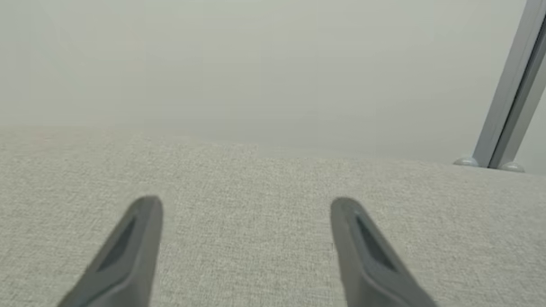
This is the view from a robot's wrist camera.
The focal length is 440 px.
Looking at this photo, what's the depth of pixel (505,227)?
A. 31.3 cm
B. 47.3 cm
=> A
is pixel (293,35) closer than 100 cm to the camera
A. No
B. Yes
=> B
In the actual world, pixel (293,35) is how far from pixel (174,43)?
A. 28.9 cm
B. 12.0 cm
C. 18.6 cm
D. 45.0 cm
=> C
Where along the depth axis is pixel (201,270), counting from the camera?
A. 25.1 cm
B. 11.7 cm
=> A
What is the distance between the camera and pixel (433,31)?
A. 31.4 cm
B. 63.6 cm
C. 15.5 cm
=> B
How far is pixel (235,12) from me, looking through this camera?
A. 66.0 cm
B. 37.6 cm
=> A
